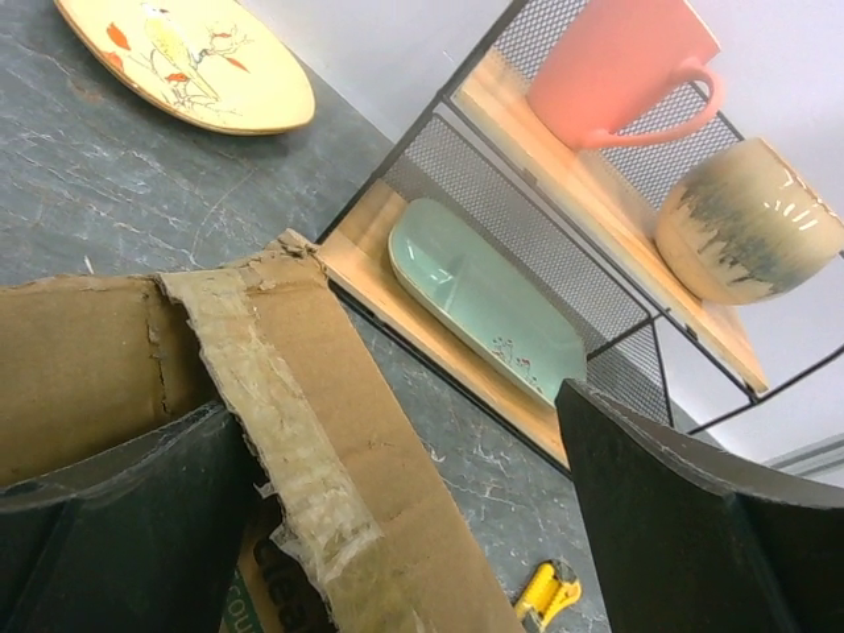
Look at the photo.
- If a tag for the gripper must sit beside it facing away from the yellow cutter seen at 551,590, should it go on the gripper's left or right side?
- left
- Which half of the frame is the worse place to drop a tool that must not touch the yellow cutter seen at 551,590, right or left?
- right
